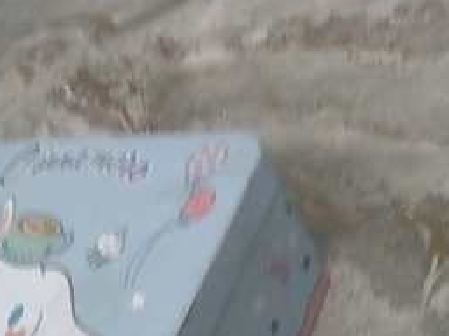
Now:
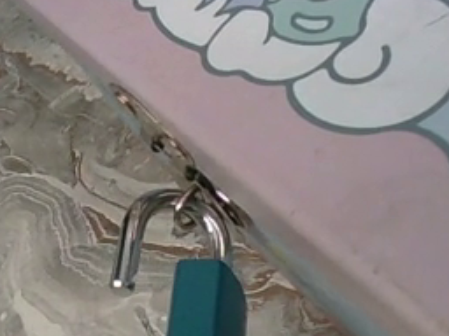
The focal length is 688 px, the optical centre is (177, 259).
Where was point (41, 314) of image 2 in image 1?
out of view
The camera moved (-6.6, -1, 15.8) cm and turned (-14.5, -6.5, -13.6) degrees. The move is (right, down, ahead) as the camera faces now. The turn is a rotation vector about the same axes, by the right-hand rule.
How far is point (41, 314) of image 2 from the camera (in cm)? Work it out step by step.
Match in image 1: out of view, so can't triangulate
Depth by eye ~ 18.9 cm
